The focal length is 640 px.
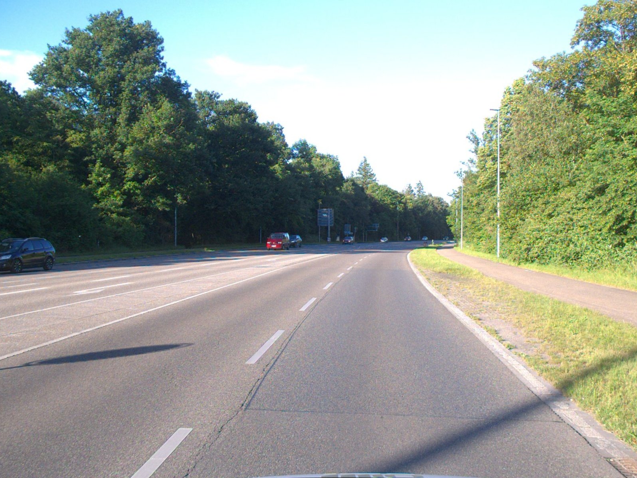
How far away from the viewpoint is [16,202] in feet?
141

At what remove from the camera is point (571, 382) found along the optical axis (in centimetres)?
705

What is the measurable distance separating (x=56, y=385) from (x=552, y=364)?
5729 mm

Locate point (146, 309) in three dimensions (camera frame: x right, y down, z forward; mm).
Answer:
(-3710, 1447, 13981)

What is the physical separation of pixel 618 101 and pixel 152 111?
43762 millimetres

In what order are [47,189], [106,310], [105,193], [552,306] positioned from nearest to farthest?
[106,310] → [552,306] → [47,189] → [105,193]

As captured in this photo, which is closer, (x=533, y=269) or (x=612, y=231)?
(x=612, y=231)

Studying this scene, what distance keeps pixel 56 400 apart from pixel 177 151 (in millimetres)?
58070

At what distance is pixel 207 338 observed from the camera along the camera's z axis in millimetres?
10095

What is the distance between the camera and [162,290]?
18721mm

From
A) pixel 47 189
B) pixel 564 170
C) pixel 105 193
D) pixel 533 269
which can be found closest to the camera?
pixel 533 269

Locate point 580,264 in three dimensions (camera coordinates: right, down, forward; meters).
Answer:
(11.13, 1.04, 26.98)

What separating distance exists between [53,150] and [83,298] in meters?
47.4

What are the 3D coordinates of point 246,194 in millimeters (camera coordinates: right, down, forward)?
(-8518, -4937, 76281)

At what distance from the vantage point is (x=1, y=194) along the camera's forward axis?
43.1m

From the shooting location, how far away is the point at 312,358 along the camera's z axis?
8.59m

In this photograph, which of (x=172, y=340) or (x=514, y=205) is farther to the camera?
(x=514, y=205)

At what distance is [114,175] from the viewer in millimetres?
64464

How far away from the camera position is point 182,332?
10738mm

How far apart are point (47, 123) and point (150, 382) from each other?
5994 centimetres

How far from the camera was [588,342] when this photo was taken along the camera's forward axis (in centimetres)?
988

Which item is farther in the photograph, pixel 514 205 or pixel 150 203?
pixel 150 203

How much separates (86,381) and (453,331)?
21.1ft
